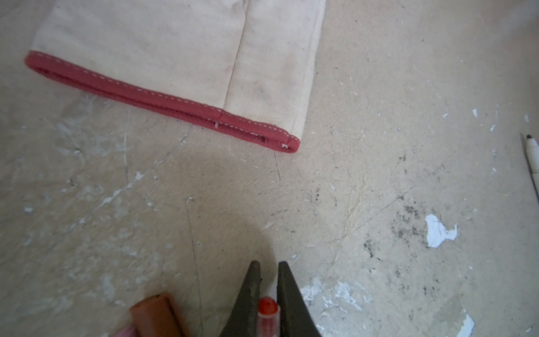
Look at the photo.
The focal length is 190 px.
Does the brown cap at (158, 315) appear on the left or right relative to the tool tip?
Left.

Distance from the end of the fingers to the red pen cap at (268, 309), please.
16 millimetres.

